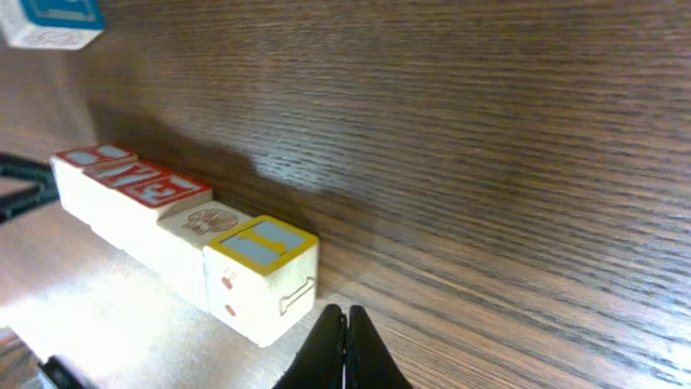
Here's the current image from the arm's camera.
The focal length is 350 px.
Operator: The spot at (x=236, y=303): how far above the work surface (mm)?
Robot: 30 mm.
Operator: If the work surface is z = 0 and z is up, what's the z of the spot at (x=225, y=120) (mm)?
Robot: 0 mm.
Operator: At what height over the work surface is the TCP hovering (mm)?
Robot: 29 mm.
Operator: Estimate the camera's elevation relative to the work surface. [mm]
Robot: 92 mm.
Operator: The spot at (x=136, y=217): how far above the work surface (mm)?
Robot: 30 mm.
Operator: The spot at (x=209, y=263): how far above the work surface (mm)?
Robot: 30 mm.
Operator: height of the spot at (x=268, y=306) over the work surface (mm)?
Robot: 28 mm.
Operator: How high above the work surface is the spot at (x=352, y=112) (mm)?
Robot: 0 mm.
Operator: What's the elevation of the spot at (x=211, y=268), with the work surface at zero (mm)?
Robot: 30 mm.
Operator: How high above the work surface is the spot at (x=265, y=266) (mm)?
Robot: 25 mm.
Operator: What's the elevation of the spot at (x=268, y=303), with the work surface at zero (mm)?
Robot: 28 mm.
